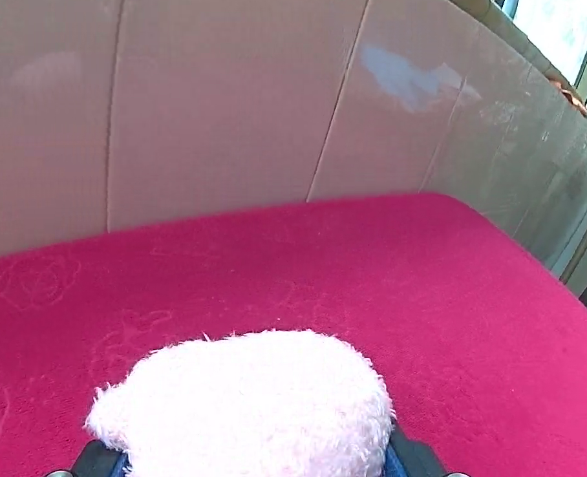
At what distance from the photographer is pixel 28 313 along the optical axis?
0.666 feet

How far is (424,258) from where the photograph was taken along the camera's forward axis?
1.255 ft

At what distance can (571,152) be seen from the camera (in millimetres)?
936

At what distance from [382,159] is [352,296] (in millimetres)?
202

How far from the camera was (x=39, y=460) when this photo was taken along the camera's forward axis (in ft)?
0.445

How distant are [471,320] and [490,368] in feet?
0.171

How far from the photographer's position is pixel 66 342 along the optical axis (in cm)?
19.5

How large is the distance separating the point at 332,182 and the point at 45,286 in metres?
0.290

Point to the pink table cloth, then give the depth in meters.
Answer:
(327, 276), 0.314 meters

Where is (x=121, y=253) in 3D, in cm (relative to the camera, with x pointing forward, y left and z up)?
(27.1, 12.4, -0.8)

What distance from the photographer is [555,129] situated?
2.471ft

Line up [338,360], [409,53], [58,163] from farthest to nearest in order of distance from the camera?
[409,53] > [58,163] > [338,360]

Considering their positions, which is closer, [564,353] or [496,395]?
[496,395]

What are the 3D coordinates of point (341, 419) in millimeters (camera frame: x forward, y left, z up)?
(87, -12, -42)

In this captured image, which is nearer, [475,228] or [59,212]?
[59,212]

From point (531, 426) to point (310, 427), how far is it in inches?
10.00

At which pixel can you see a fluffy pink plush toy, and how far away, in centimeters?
(249, 444), 7.8 centimeters

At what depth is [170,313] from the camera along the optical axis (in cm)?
23.7

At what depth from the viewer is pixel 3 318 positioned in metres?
0.193
